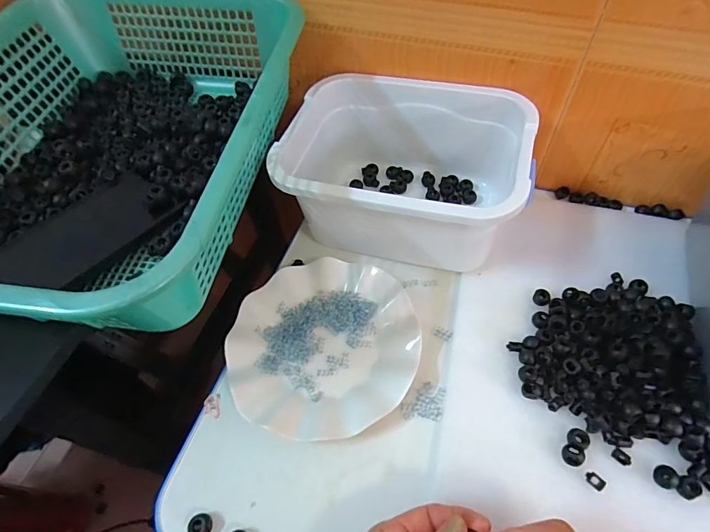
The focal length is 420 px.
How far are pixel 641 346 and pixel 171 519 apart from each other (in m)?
0.43

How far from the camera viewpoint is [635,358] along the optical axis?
13.64 inches

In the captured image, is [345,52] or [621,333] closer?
[621,333]

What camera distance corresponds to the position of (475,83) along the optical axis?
445 millimetres

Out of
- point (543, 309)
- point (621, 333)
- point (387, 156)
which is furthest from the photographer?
point (387, 156)

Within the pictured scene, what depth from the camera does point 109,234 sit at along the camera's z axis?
1.294ft

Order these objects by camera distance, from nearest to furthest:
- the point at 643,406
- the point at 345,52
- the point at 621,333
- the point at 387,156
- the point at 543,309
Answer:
the point at 643,406
the point at 621,333
the point at 543,309
the point at 345,52
the point at 387,156

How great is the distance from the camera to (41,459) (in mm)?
1029

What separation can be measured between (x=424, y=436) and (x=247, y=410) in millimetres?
159

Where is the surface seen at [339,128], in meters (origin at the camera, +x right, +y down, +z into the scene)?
(-0.017, -0.170, 0.514)

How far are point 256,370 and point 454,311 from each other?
0.683 ft

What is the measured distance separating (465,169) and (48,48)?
0.48 meters

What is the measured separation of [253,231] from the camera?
2.125 ft

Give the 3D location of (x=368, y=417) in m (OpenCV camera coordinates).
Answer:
(0.013, 0.135, 0.368)

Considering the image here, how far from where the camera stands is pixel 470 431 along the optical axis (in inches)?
14.31

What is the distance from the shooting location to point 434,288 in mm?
457

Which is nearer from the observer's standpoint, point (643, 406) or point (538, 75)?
point (643, 406)

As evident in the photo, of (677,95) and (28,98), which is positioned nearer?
(677,95)

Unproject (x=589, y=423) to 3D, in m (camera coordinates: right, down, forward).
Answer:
(0.206, 0.138, 0.351)

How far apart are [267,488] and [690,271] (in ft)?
1.57

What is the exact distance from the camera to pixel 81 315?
0.24 meters

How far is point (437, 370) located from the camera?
403 millimetres

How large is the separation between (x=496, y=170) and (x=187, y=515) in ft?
1.53
